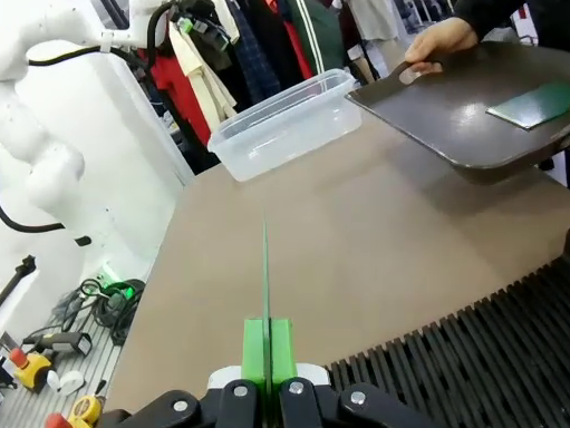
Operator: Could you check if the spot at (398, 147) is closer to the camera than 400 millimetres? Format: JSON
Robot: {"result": false}
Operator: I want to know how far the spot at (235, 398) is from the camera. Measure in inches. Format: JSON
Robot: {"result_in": 4.4}
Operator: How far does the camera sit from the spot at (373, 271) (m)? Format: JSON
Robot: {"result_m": 0.425}
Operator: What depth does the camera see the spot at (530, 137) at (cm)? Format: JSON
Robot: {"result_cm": 33.5}
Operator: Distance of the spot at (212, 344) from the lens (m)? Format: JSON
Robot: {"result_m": 0.434}
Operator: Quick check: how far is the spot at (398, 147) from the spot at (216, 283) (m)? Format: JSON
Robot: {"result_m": 0.373}
